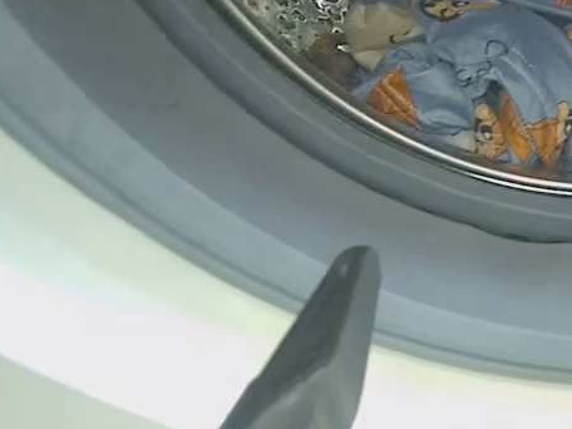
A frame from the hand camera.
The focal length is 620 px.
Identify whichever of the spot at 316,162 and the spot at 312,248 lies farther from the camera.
the spot at 316,162
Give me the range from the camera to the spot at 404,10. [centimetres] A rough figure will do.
28 cm
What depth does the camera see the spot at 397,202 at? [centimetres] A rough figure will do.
21 cm
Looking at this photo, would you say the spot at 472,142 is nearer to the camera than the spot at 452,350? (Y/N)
N
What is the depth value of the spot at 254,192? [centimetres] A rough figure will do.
18 cm
